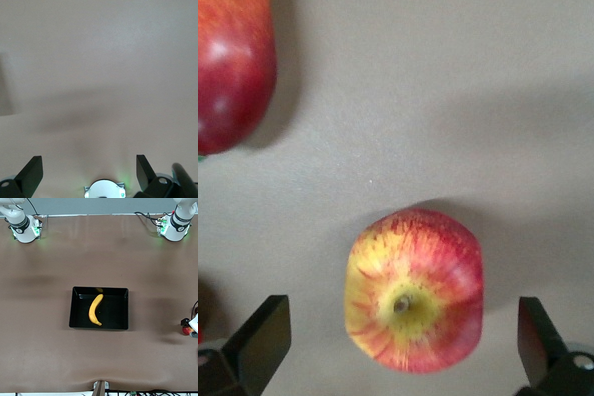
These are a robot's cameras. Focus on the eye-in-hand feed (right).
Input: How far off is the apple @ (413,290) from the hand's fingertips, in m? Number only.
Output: 0.014
